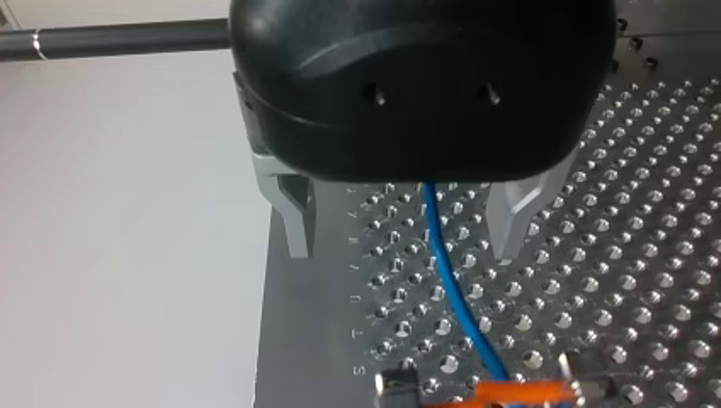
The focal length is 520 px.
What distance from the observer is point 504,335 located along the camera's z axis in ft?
0.838

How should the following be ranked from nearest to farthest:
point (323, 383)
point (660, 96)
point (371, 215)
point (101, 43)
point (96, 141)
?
1. point (323, 383)
2. point (371, 215)
3. point (660, 96)
4. point (96, 141)
5. point (101, 43)

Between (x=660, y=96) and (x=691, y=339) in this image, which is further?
(x=660, y=96)

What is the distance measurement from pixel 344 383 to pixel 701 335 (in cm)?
17.5

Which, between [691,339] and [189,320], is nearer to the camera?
[691,339]

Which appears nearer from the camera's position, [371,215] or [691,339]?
[691,339]

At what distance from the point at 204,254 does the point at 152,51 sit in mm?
290

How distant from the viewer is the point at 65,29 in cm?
51.5

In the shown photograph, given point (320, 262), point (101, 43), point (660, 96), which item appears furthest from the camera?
point (101, 43)

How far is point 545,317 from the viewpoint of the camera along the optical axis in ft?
0.857

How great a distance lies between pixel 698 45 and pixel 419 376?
1.213 feet

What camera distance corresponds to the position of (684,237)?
29.1 centimetres

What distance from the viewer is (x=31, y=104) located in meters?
0.455

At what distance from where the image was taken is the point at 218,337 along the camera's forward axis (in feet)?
0.953

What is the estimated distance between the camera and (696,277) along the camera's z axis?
0.913ft

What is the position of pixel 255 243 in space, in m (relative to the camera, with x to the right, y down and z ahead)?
(-0.072, 0.016, 0.336)

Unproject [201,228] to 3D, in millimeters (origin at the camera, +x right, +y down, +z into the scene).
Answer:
(-111, 6, 349)

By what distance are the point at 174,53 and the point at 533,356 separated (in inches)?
17.36

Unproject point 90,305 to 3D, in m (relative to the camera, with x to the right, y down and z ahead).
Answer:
(-0.165, 0.051, 0.311)

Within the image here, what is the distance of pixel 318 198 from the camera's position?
0.322m

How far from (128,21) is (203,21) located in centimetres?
8.1

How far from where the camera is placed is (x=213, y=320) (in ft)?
0.980

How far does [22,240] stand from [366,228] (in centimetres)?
23.6
